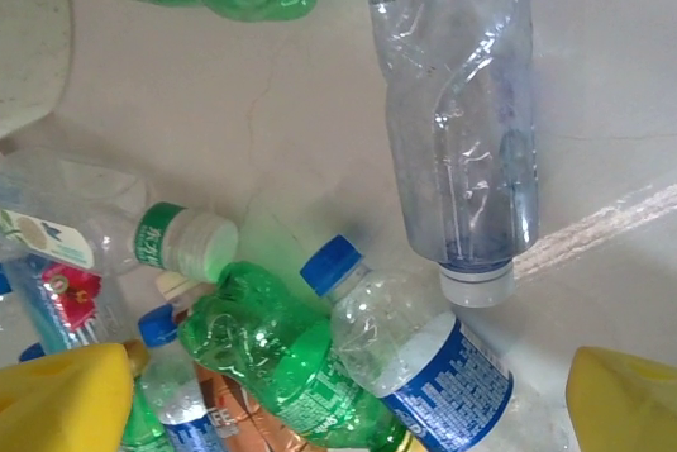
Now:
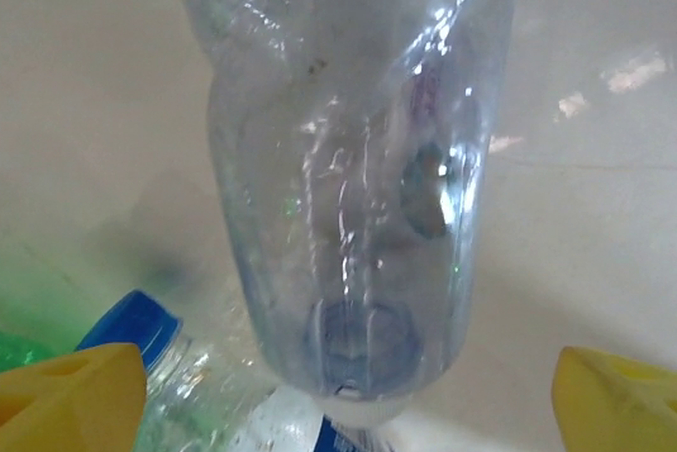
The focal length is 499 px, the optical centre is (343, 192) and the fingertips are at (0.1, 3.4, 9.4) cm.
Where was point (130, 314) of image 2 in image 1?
[333, 247]
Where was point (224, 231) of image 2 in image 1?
[395, 195]
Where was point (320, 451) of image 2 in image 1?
[451, 342]
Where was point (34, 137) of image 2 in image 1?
[288, 145]
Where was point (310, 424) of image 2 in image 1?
[445, 322]
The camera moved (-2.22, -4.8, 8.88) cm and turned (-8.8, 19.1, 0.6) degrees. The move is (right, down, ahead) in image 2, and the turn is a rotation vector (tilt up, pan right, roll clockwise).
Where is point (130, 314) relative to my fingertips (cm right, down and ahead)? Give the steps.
Same point in image 1: (333, 247)
Lens distortion: small
Without the rotation = (333, 247) rotated by (8.8, -19.1, -0.6) degrees = (159, 171)
Disparity in y = 171 - 314 = -143 px
Pixels from centre = 171 - 192 = -21 px
Depth = (focal length × move down - pixels from centre × move ahead) / disparity = (499 × (-4.8) - (-21) × 8.88) / (-143) = (-2395.2 - (-186.48)) / (-143) = -2208.72 / (-143) = 15.4 cm
Right of the camera = (x - centre x) × depth / focal length = (130 - 343) × 15.4 / 499 = -6.6 cm
Down from the camera = (y - centre y) × depth / focal length = (314 - 192) × 15.4 / 499 = 3.8 cm
Offset = (right, down, depth) - fingertips = (-6.6, 3.8, 15.4) - (0.1, 3.4, 9.4) = (-6.7, 0.4, 6.0) cm
Would closing now pinch that exact spot? no
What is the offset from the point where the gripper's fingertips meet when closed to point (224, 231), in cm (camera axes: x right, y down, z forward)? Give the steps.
Same point in image 1: (395, 195)
Lens distortion: small
Without the rotation = (395, 195) rotated by (8.8, -19.1, -0.6) degrees = (225, 117)
Disparity in y = 117 - 231 = -114 px
Pixels from centre = 117 - 192 = -75 px
Depth = (focal length × move down - pixels from centre × move ahead) / disparity = (499 × (-4.8) - (-75) × 8.88) / (-114) = (-2395.2 - (-666)) / (-114) = -1729.2 / (-114) = 15.2 cm
Right of the camera = (x - centre x) × depth / focal length = (224 - 343) × 15.2 / 499 = -3.6 cm
Down from the camera = (y - centre y) × depth / focal length = (231 - 192) × 15.2 / 499 = 1.2 cm
Offset = (right, down, depth) - fingertips = (-3.6, 1.2, 15.2) - (0.1, 3.4, 9.4) = (-3.7, -2.2, 5.8) cm
Would closing now pinch that exact spot? no
